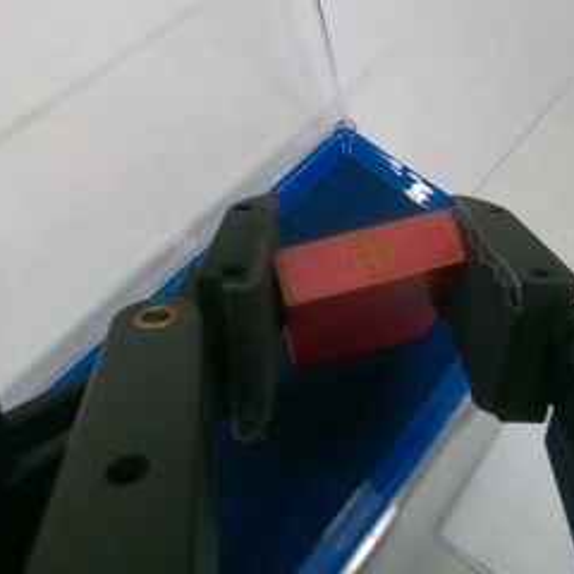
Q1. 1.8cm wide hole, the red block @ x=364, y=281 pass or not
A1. No

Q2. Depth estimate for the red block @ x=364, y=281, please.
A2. Roughly 10cm

